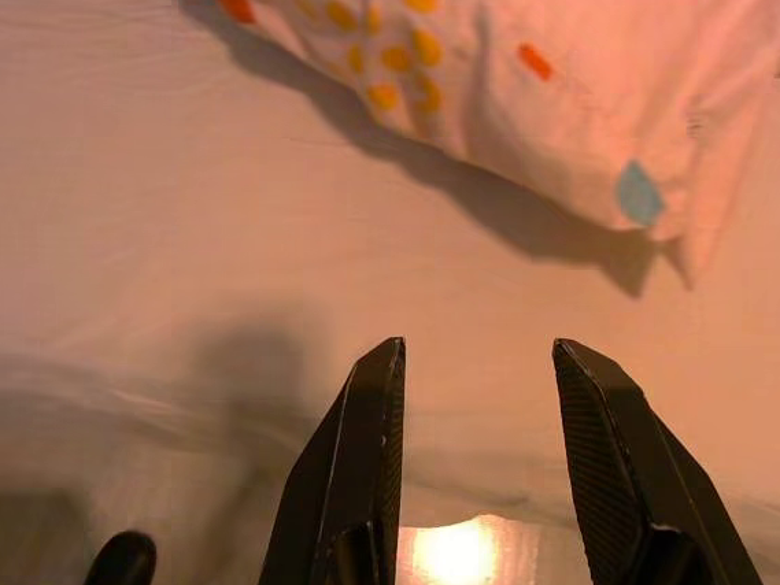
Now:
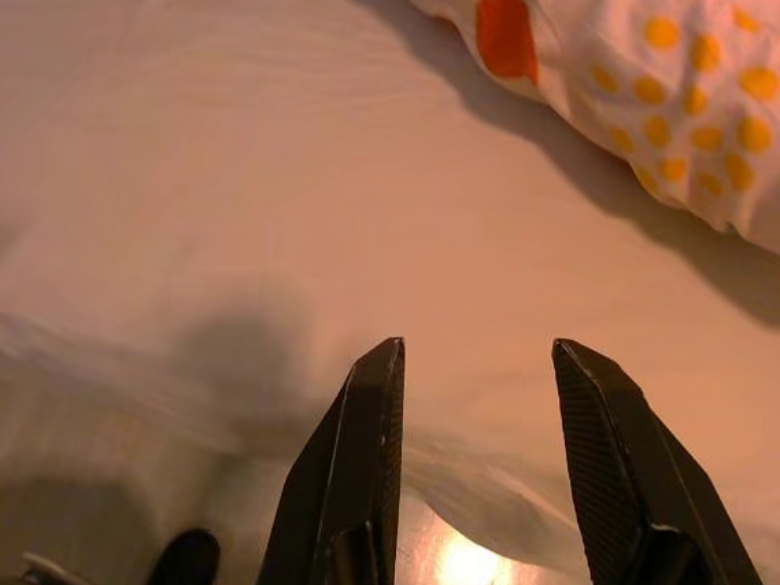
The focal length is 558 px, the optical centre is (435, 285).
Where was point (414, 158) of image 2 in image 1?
[189, 117]
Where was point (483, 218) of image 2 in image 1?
[252, 171]
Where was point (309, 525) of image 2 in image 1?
on the gripper
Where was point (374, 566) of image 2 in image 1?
on the gripper
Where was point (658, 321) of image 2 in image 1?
[419, 261]
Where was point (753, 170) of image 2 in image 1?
[441, 88]
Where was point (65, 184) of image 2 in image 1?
out of view
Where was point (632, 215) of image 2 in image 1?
[399, 157]
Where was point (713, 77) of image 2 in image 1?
out of view
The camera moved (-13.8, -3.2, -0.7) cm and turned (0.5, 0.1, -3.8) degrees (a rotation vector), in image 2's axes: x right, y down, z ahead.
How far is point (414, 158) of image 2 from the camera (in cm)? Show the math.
In image 1: (189, 117)
Lens distortion: small
Corrected for the turn = (189, 117) rotated by (-0.5, -0.1, 3.8) degrees = (200, 106)
Parallax in x = 200 − 414 = -214 px
Pixels from centre = 200 − 435 = -235 px
Depth = (focal length × move right − pixels from centre × move ahead) ÷ parallax = (558 × (-13.8) − (-235) × (-0.7)) ÷ (-214) = (-7700.4 − 164.5) ÷ (-214) = -7864.9 ÷ (-214) = 36.8 cm
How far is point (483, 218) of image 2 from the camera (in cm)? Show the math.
In image 1: (252, 171)
Lens distortion: small
Corrected for the turn = (252, 171) rotated by (-0.5, -0.1, 3.8) degrees = (259, 164)
Parallax in x = 259 − 483 = -224 px
Pixels from centre = 259 − 435 = -176 px
Depth = (focal length × move right − pixels from centre × move ahead) ÷ parallax = (558 × (-13.8) − (-176) × (-0.7)) ÷ (-224) = (-7700.4 − 123.2) ÷ (-224) = -7823.6 ÷ (-224) = 34.9 cm
